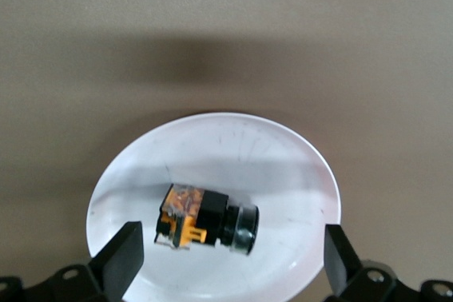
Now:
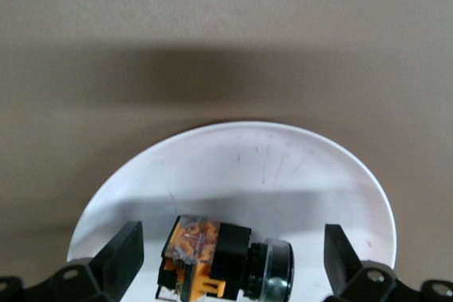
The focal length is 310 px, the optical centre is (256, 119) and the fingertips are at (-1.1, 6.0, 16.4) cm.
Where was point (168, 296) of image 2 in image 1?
[163, 240]
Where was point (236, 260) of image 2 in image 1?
[215, 216]
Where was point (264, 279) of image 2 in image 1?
[235, 230]
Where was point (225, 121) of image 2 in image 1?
[210, 111]
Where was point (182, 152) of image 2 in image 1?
[176, 134]
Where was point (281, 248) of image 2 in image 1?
[250, 210]
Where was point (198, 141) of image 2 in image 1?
[189, 126]
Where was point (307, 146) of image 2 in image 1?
[273, 133]
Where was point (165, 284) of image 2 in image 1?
[162, 232]
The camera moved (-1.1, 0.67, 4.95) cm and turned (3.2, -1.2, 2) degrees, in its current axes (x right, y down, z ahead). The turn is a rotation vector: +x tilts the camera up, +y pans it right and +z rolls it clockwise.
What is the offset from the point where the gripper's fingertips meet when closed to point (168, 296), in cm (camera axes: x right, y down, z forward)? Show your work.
Match in image 1: (163, 240)
Lens distortion: small
Corrected for the turn = (163, 240) rotated by (-3.2, 1.2, -2) degrees = (173, 263)
Parallax in y = 263 - 296 = -33 px
Pixels from centre = 263 - 119 = 144 px
Depth = (focal length · move down - pixels from centre · move ahead) / parallax = (310 · 0.67 - 144 · 4.95) / (-33) = (207.7 - 712.8) / (-33) = -505.1 / (-33) = 15.3 cm
Right of the camera = (x - centre x) · depth / focal length = (168 - 256) · 15.3 / 310 = -4.3 cm
Down from the camera = (y - centre y) · depth / focal length = (296 - 119) · 15.3 / 310 = 8.7 cm
From the fingertips = (right, down, depth) - fingertips = (-4.3, 8.7, 15.3) - (-1.1, 6.0, 16.4) = (-3.2, 2.7, -1.1) cm
Is that point where the fingertips would close? no
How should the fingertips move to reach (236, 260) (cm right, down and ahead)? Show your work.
Match in image 1: (215, 216)
Lens distortion: small
Corrected for the turn = (215, 216) rotated by (-3.2, 1.2, -2) degrees = (225, 236)
Parallax in y = 236 - 260 = -24 px
Pixels from centre = 236 - 119 = 117 px
Depth = (focal length · move down - pixels from centre · move ahead) / parallax = (310 · 0.67 - 117 · 4.95) / (-24) = (207.7 - 579.15) / (-24) = -371.45 / (-24) = 15.5 cm
Right of the camera = (x - centre x) · depth / focal length = (236 - 256) · 15.5 / 310 = -1.0 cm
Down from the camera = (y - centre y) · depth / focal length = (260 - 119) · 15.5 / 310 = 7.0 cm
From the fingertips = (right, down, depth) - fingertips = (-1.0, 7.0, 15.5) - (-1.1, 6.0, 16.4) = (0.1, 1.0, -0.9) cm
Is that point where the fingertips would close? maybe
